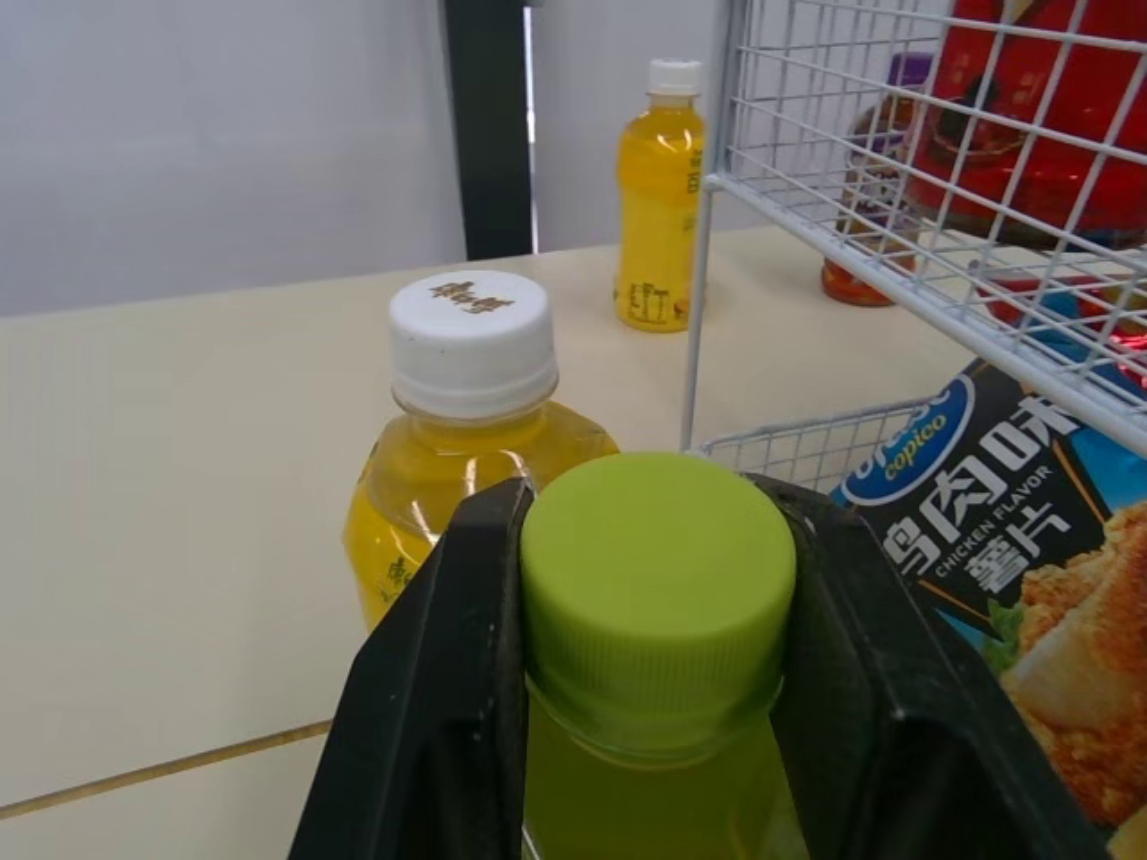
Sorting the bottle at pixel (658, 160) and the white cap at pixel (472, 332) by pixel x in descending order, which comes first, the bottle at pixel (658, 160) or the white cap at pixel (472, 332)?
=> The bottle
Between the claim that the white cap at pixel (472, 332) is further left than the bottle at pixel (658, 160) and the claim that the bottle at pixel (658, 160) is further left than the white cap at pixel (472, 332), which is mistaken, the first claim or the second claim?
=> The second claim
